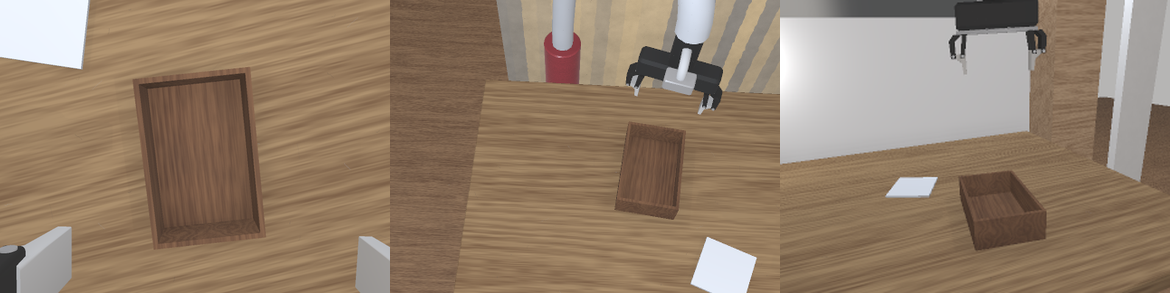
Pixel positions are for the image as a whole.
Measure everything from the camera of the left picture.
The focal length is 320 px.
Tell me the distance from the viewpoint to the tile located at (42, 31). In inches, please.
15.1 in

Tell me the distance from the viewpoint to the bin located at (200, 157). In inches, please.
15.5 in

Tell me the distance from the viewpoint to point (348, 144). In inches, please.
15.4 in

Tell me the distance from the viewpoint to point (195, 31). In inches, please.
15.1 in

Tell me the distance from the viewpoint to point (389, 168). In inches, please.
15.4 in

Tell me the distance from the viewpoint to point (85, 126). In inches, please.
15.7 in

